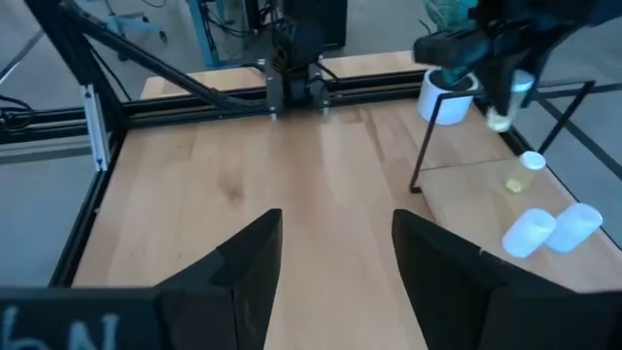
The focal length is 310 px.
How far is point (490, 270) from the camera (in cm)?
6.4
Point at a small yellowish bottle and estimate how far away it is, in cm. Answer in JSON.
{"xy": [532, 161], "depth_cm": 40.3}
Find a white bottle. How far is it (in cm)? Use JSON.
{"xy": [530, 231], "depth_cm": 35.0}
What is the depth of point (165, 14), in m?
3.127
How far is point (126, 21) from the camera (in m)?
2.785
